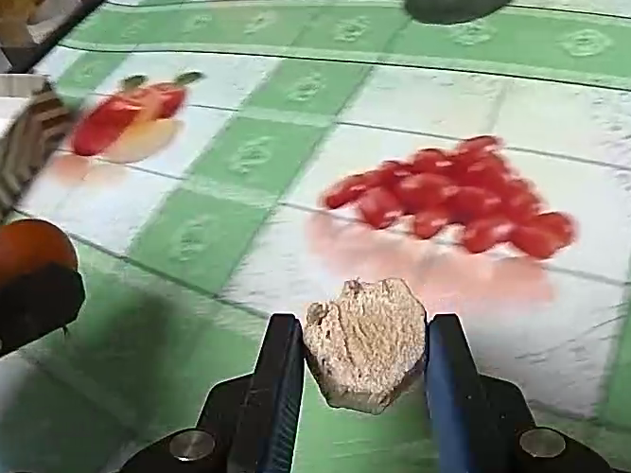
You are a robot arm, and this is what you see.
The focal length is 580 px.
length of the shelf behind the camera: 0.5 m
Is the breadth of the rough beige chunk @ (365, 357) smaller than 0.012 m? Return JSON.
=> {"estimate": false}
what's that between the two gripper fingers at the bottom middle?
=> it's a rough, beige chunk of something with a crumbly-looking surface.
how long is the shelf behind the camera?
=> the shelf behind the camera is 0.5 m long.
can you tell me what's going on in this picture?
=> a gripper is holding a rough beige chunk above a green and white tablecloth printed with red fruit, with a few other objects partly visible around the edges.
